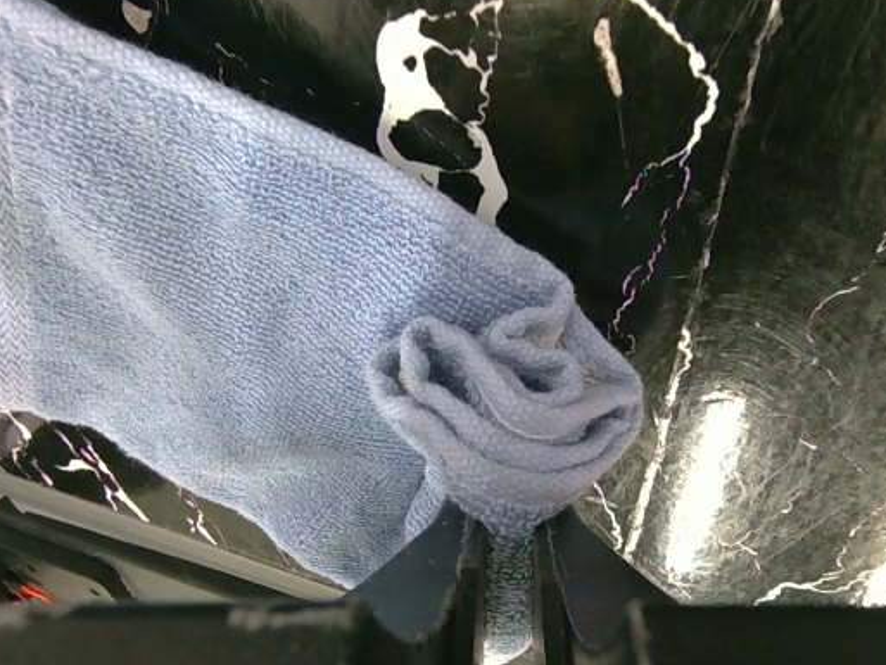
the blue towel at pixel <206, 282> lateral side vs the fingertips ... left
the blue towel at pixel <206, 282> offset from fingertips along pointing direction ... 1.1 inches
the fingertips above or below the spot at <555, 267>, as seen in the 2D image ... below
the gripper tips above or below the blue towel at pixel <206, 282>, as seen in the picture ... below
